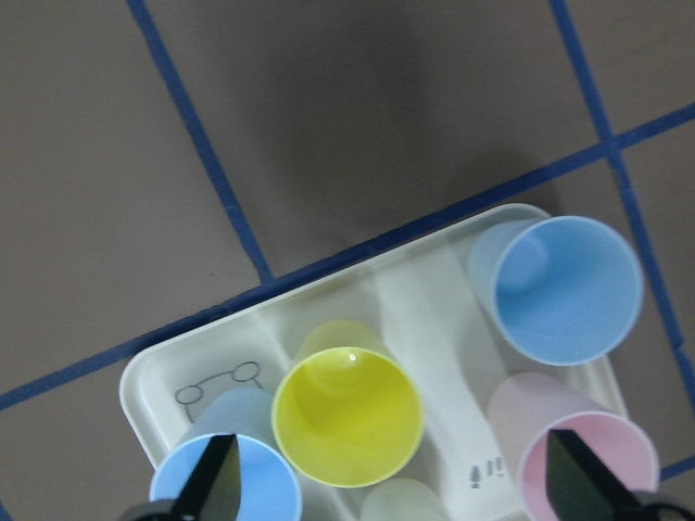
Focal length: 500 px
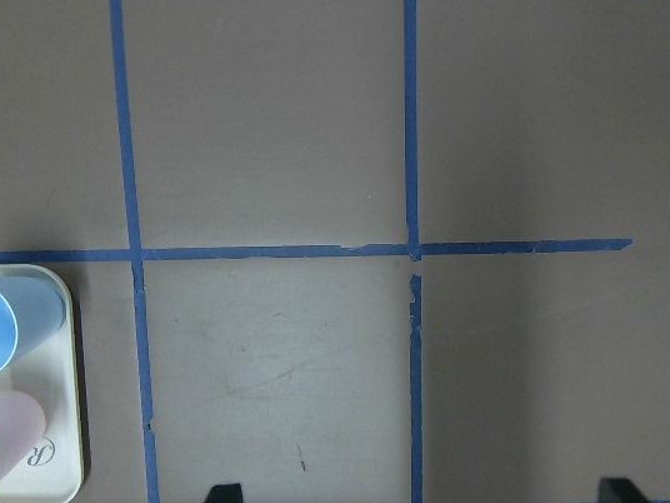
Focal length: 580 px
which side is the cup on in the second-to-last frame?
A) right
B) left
A
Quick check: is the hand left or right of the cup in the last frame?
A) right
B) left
A
